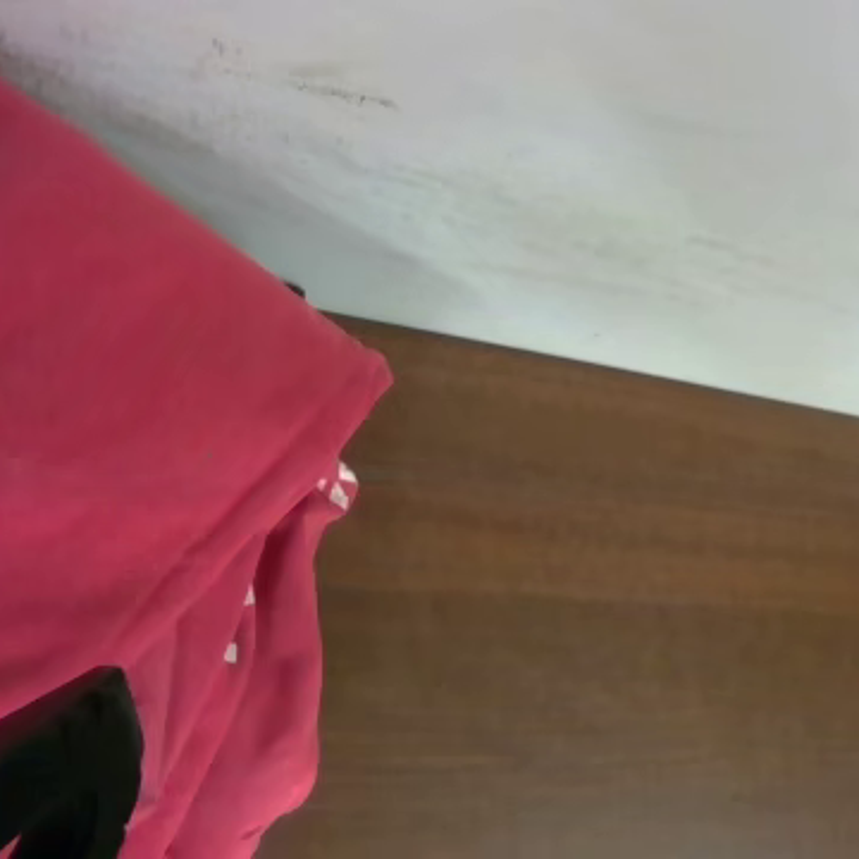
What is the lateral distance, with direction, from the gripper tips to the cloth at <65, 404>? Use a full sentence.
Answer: Measured sideways from the fingers, the position of the cloth at <65, 404> is 13.1 centimeters to the left.
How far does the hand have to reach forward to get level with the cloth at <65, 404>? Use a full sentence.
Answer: Looking down the gripper's axis, the fingertips are behind the cloth at <65, 404> by 13.3 centimeters.
